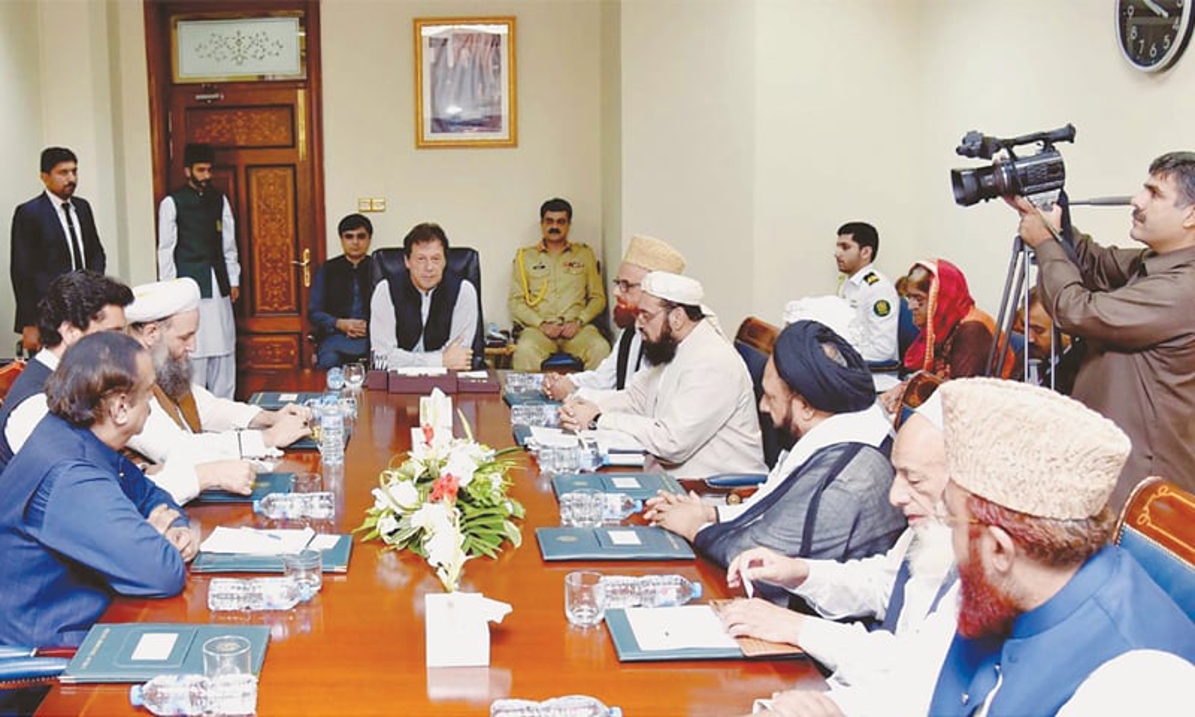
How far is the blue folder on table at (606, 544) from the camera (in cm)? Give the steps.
Edges: (538, 546), (689, 544)
Real size: about 32.4 cm
Size in the image = sqrt((689 - 538)^2 + (546 - 544)^2) = 151 px
Focal length: about 1090 px
Distance from the camera = focal length * real size / size in the image = 1090 * 32.4 / 151 = 233.9 cm
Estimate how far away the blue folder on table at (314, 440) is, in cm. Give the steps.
Edges: (283, 449), (350, 440)
Real size: about 20.6 cm
Size in the image = sqrt((350 - 283)^2 + (449 - 440)^2) = 68 px
Distance from the camera = focal length * real size / size in the image = 1090 * 20.6 / 68 = 330.2 cm
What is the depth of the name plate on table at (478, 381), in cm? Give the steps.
Edges: (456, 382), (500, 382)
Real size: about 18.1 cm
Size in the image = 500 - 456 = 44 px
Distance from the camera = focal length * real size / size in the image = 1090 * 18.1 / 44 = 448.4 cm
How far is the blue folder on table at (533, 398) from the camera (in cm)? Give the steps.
Edges: (506, 404), (558, 401)
Real size: about 20.1 cm
Size in the image = sqrt((558 - 506)^2 + (404 - 401)^2) = 52 px
Distance from the camera = focal length * real size / size in the image = 1090 * 20.1 / 52 = 421.3 cm
